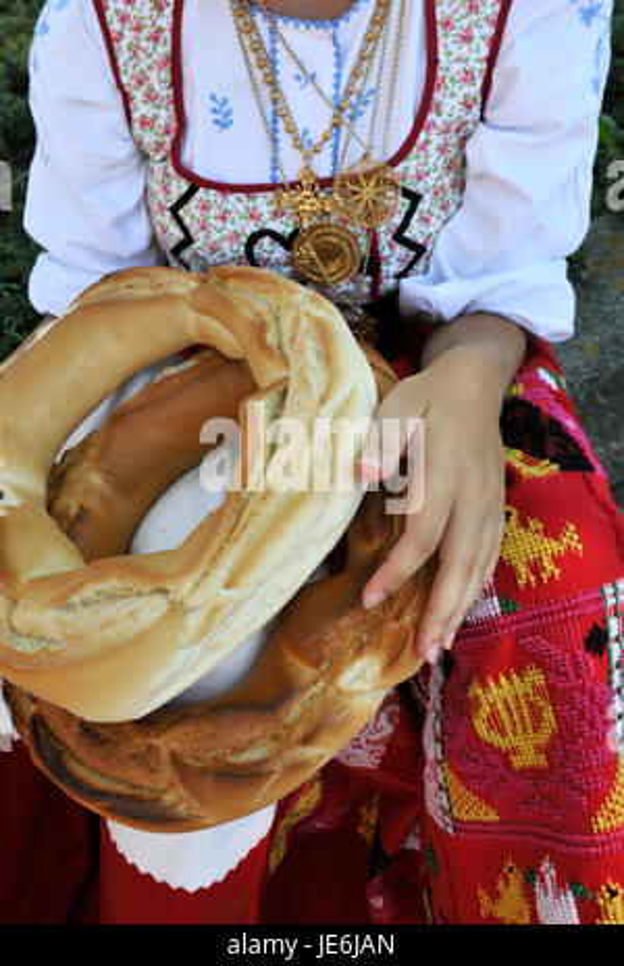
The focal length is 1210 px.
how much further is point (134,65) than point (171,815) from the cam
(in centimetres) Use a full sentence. The extra depth of point (134,65) over point (171,815) is 12.2 centimetres.
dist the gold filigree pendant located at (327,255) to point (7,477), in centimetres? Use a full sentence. The distance of the gold filigree pendant located at (327,255) from point (7,477) is about 26.0 centimetres.
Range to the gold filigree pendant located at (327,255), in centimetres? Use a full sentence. The gold filigree pendant located at (327,255) is at a depth of 79.5 centimetres.
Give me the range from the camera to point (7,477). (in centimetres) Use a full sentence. From where the picture was taken, point (7,477) is about 68.1 centimetres away.
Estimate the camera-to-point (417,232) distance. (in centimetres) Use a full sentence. Point (417,232) has a depth from the camera of 81.0 centimetres.
